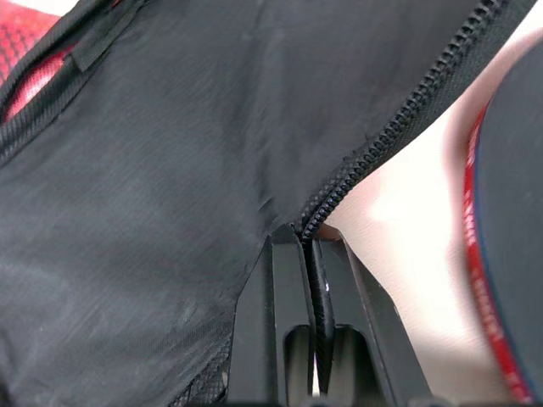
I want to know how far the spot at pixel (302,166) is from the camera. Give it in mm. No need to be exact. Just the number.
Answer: 107
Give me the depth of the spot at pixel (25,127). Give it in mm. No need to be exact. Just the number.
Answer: 129
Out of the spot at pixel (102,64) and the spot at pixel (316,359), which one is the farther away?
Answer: spot at pixel (102,64)
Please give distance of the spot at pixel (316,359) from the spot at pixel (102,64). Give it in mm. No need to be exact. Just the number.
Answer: 129
